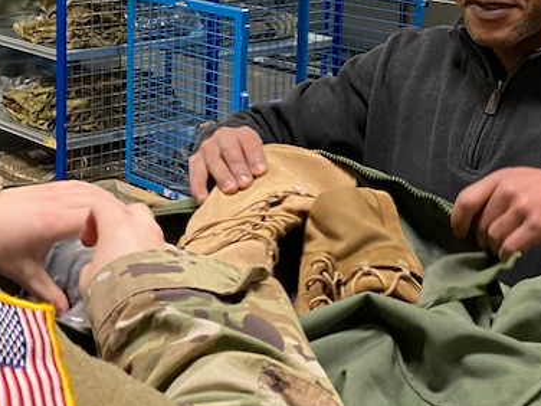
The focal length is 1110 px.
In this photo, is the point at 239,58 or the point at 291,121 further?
the point at 239,58

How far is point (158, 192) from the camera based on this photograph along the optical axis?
13.3 feet

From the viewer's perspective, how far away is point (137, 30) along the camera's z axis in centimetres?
413

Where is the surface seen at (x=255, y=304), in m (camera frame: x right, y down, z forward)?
(-0.01, 0.08, 0.86)

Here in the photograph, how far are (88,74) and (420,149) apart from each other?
9.60ft

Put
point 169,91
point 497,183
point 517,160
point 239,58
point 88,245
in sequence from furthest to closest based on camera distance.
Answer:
1. point 169,91
2. point 239,58
3. point 517,160
4. point 497,183
5. point 88,245

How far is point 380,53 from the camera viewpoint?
7.38ft

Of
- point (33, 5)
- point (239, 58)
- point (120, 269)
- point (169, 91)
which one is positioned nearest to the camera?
point (120, 269)

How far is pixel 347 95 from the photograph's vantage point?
2.28 metres

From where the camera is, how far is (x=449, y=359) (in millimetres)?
971

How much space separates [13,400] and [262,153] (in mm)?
1011

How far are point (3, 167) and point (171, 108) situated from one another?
1332mm

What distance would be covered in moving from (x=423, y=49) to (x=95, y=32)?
8.90ft

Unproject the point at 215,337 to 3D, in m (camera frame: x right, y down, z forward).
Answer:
(-0.04, 0.09, 0.77)

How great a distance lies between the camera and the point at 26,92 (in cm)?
493

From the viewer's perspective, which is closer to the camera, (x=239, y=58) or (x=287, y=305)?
(x=287, y=305)

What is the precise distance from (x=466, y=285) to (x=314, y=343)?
217 millimetres

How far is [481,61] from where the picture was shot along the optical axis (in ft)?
6.70

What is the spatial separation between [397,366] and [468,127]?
1118 mm

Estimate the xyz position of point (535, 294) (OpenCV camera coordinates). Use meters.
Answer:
(0.25, 0.09, 1.06)

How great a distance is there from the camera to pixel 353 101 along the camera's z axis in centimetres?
227

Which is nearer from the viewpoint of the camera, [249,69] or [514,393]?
[514,393]

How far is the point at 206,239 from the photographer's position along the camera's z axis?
1327 mm
